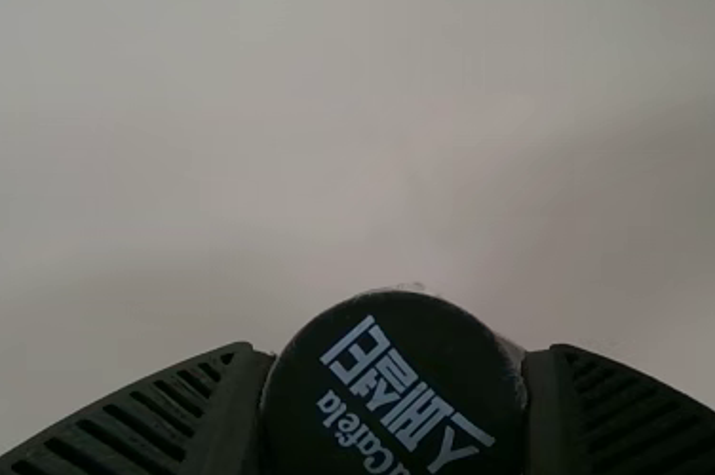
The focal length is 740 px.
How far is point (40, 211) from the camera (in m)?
0.308
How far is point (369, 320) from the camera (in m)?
0.113
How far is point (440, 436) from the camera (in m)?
0.107
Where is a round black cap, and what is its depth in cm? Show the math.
Pixel: (396, 394)
Edge pixels: (265, 425), (521, 425)
Size in the image = 521 - 265 = 256 px
True size ≈ 3.8 cm
Depth = focal length · true size / size in the image = 740 · 3.8 / 256 = 11.0 cm
